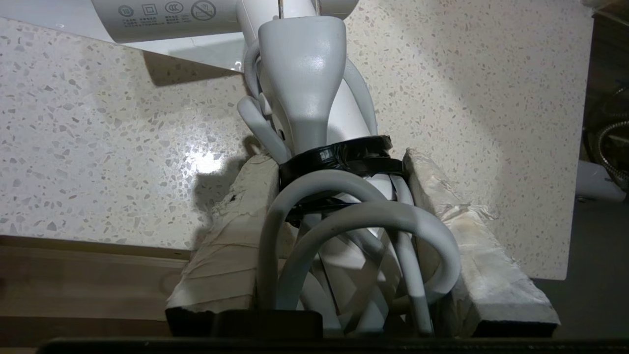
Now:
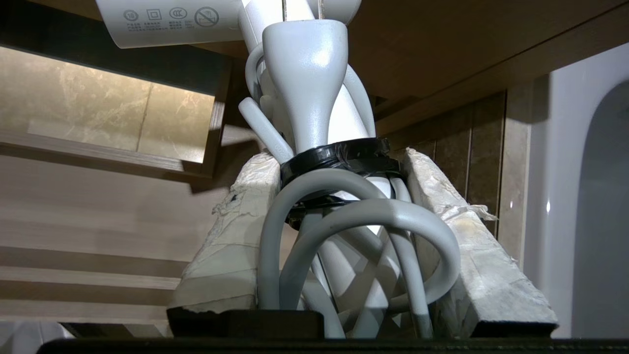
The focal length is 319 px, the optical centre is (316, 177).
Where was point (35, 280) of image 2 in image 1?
out of view
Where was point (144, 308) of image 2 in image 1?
out of view
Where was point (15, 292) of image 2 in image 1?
out of view
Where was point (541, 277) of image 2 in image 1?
out of view
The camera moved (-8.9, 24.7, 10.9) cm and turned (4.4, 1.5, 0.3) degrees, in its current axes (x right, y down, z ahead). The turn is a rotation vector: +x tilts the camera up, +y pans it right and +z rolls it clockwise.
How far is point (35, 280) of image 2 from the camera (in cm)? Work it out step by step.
In image 1: out of view, so can't triangulate
Depth by eye ≈ 41.6 cm
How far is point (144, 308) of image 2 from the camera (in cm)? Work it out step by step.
In image 1: out of view, so can't triangulate
Depth by eye ≈ 39.6 cm
